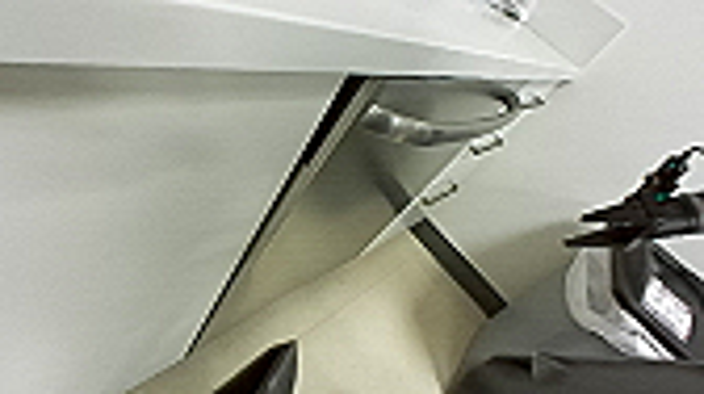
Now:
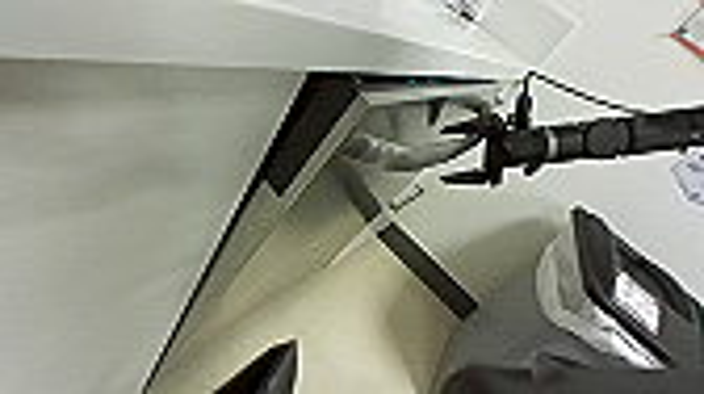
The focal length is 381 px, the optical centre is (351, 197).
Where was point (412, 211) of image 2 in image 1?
[446, 207]
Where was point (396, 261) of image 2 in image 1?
[426, 256]
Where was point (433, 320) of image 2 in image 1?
[461, 315]
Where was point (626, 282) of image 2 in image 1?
[658, 289]
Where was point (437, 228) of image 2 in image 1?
[470, 225]
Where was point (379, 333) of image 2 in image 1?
[405, 322]
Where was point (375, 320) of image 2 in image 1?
[402, 310]
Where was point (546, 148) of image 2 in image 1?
moved
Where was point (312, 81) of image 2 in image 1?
[351, 81]
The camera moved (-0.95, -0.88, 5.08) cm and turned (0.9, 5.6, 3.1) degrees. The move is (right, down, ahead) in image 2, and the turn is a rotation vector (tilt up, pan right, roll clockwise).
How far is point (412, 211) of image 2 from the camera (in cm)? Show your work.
Same point in image 1: (446, 207)
Lens distortion: small
With the camera's turn undone = (446, 207) rotated by (-0.9, -5.6, -3.1) degrees = (408, 209)
Parallax in x = 408 - 412 = -4 px, too small to triangulate
Depth by eye ≈ 157.6 cm
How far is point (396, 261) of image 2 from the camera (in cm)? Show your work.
Same point in image 1: (426, 256)
Lens distortion: small
With the camera's turn undone = (426, 256) rotated by (-0.9, -5.6, -3.1) degrees = (391, 258)
Parallax in x = 391 - 396 = -5 px, too small to triangulate
Depth by eye ≈ 165.4 cm
